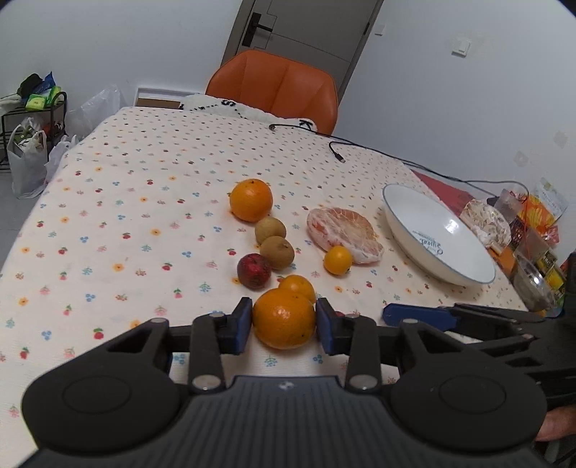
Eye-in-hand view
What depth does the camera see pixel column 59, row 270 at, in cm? 14.0 cm
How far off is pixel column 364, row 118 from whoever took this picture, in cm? 152.9 cm
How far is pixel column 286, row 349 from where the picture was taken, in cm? 15.1 cm
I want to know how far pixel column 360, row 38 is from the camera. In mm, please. 1437 mm
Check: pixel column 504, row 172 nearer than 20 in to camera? Nope
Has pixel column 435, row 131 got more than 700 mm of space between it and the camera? Yep
